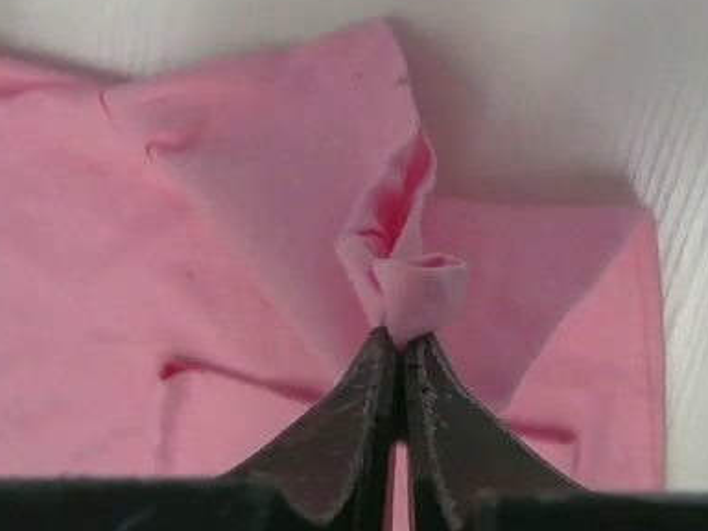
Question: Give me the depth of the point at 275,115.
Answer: around 26.7 centimetres

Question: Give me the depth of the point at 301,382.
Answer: around 30.8 centimetres

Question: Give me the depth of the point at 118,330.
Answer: around 32.3 centimetres

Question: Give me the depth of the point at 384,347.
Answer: around 12.8 centimetres

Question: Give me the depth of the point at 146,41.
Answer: around 28.1 centimetres

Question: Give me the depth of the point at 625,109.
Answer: around 24.5 centimetres

